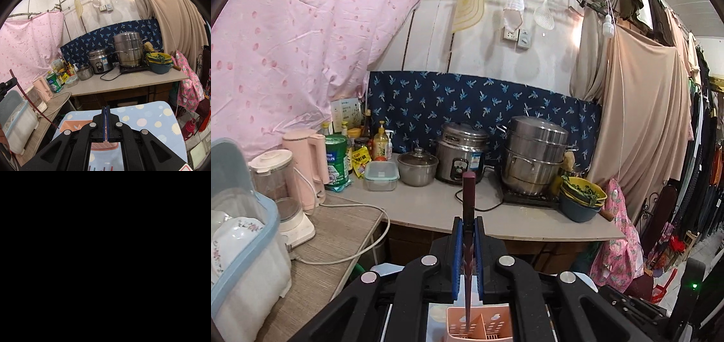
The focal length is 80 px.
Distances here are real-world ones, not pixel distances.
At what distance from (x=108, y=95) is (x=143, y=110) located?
413 mm

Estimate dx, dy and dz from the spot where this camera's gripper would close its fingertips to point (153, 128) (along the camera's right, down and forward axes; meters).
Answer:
(0.206, 0.140, 0.154)

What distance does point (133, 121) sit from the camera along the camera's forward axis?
351 millimetres

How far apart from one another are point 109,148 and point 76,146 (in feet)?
0.961

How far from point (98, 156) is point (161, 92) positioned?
2.480ft

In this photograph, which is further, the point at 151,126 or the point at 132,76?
the point at 132,76

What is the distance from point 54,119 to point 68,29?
4.155 feet

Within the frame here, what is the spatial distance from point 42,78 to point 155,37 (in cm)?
127.5

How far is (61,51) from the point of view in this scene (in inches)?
41.85

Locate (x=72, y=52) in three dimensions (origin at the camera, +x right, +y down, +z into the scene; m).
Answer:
(-0.511, -0.536, 1.076)

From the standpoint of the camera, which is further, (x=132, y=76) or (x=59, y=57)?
(x=59, y=57)

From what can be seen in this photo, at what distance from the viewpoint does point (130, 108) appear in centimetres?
42.8

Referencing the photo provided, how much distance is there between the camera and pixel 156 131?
26.6 centimetres

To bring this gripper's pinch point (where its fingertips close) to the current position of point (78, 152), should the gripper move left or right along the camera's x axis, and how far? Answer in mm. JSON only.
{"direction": "left", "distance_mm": 20}

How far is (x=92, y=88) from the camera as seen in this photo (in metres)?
0.674

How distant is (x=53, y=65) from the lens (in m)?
0.937

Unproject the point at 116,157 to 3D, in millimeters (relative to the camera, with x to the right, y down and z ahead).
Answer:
(39, 265, 227)

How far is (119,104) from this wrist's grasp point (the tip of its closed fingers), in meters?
0.986

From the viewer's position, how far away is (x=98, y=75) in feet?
2.950

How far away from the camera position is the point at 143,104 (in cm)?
42.4

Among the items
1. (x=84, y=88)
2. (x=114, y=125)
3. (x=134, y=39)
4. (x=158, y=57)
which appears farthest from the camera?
(x=84, y=88)

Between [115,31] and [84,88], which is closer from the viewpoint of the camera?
[84,88]

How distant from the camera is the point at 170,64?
19.72 inches

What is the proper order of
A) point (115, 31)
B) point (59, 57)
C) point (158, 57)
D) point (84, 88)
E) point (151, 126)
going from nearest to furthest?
point (151, 126), point (158, 57), point (84, 88), point (115, 31), point (59, 57)

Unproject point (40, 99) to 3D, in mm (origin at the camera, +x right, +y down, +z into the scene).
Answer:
(-634, 109, 589)

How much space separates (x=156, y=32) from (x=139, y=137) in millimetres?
1110

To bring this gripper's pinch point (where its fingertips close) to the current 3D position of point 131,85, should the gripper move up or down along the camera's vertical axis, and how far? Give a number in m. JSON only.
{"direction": "up", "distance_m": 0.060}
